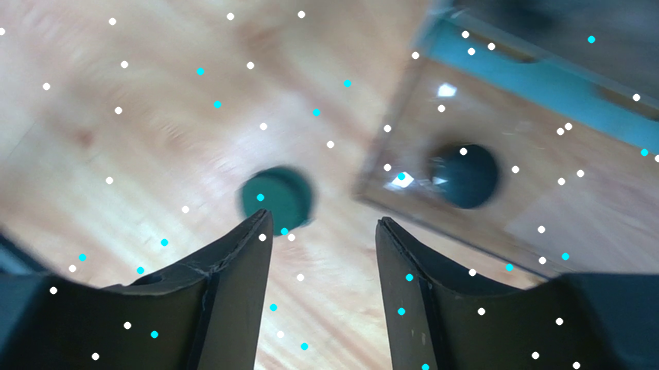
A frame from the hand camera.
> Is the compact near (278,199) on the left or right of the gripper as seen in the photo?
left
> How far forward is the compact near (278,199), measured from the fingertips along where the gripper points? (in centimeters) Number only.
7.2
